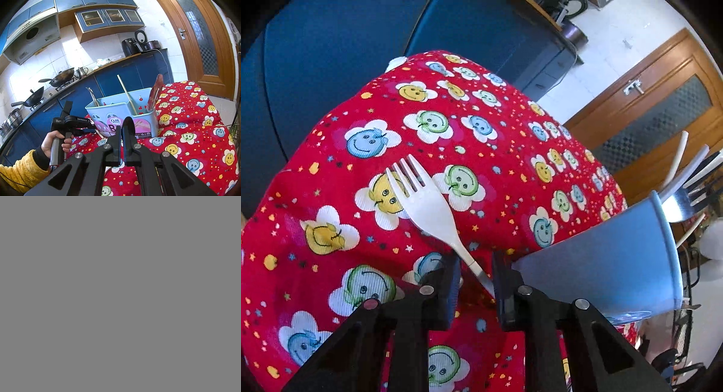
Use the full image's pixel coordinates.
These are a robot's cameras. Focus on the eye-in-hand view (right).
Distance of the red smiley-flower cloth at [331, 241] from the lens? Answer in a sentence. The camera sees the red smiley-flower cloth at [331, 241] at a depth of 7.7 centimetres.
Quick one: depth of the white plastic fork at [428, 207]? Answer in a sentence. The picture puts the white plastic fork at [428, 207] at a depth of 11.3 centimetres.
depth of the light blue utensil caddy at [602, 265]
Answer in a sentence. The camera is separated from the light blue utensil caddy at [602, 265] by 8.1 centimetres.
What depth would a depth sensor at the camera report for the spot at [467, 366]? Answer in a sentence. The z-distance from the camera to the spot at [467, 366] is 8.3 centimetres.
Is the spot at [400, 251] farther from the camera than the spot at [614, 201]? No
